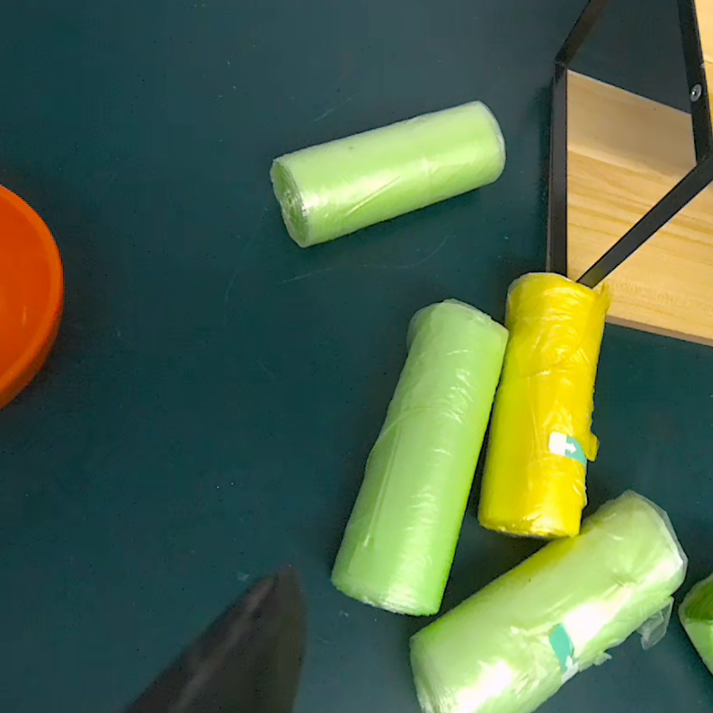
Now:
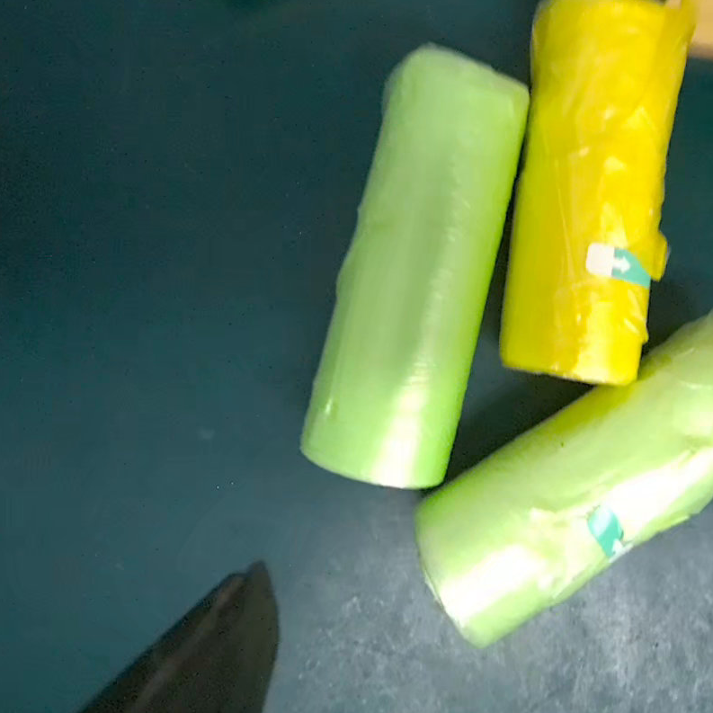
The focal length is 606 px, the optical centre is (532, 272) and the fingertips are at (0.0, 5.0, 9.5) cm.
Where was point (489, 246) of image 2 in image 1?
[478, 434]
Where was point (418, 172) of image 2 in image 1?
[440, 374]
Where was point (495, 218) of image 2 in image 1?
[483, 415]
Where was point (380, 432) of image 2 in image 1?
[401, 561]
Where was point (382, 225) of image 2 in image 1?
[412, 409]
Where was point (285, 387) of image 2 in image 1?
[308, 543]
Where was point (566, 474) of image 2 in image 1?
[533, 601]
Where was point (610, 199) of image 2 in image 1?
[564, 404]
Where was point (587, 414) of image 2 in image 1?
[544, 560]
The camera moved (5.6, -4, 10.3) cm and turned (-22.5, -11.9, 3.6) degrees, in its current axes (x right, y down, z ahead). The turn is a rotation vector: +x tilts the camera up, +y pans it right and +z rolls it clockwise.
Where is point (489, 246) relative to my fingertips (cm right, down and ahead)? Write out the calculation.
In image 1: (478, 434)
Lens distortion: small
Without the rotation = (478, 434) rotated by (22.5, 11.9, -3.6) degrees = (608, 190)
Shift in x = 608 − 489 = 119 px
Pixels from centre = 608 − 532 = 76 px
Depth = (focal length × move right − pixels from centre × move ahead) ÷ shift = (606 × 5.6 − 76 × 10.3) ÷ 119 = (3393.6 − 782.8) ÷ 119 = 2610.8 ÷ 119 = 21.9 cm
Right of the camera = (x − centre x) × depth ÷ focal length = (489 − 532) × 21.9 ÷ 606 = -1.6 cm
Down from the camera = (y − centre y) × depth ÷ focal length = (246 − 272) × 21.9 ÷ 606 = -0.9 cm
From the fingertips = (right, down, depth) − fingertips = (-1.6, -0.9, 21.9) − (0.0, 5.0, 9.5) = (-1.6, -5.9, 12.4) cm
Between the fingers? no
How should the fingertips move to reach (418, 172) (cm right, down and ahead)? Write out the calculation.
In image 1: (440, 374)
Lens distortion: small
Without the rotation = (440, 374) rotated by (22.5, 11.9, -3.6) degrees = (567, 134)
Shift in x = 567 − 418 = 149 px
Pixels from centre = 567 − 532 = 35 px
Depth = (focal length × move right − pixels from centre × move ahead) ÷ shift = (606 × 5.6 − 35 × 10.3) ÷ 149 = (3393.6 − 360.5) ÷ 149 = 3033.1 ÷ 149 = 20.4 cm
Right of the camera ≈ -3.8 cm
Down from the camera ≈ -3.2 cm
From the fingertips = (right, down, depth) − fingertips = (-3.8, -3.2, 20.4) − (0.0, 5.0, 9.5) = (-3.8, -8.2, 10.9) cm
Between the fingers? no
